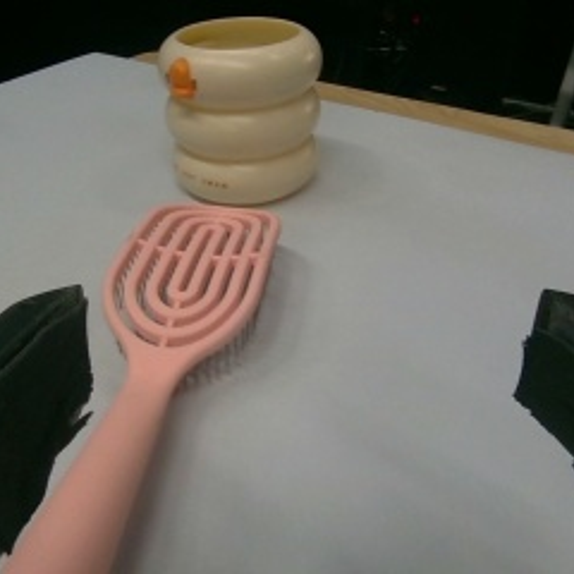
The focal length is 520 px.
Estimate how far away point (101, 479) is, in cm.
16.4
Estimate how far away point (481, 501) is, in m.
0.183
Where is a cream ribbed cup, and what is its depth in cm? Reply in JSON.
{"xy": [242, 108], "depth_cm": 30.3}
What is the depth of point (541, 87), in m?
1.528
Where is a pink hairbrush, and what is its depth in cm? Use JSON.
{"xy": [180, 302], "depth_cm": 23.0}
